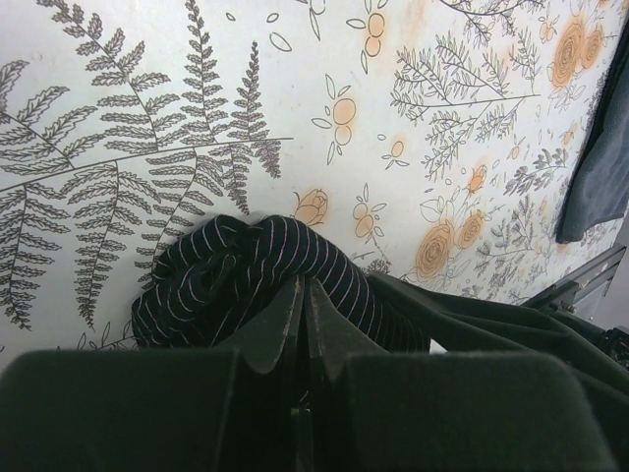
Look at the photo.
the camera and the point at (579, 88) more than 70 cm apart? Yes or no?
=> no
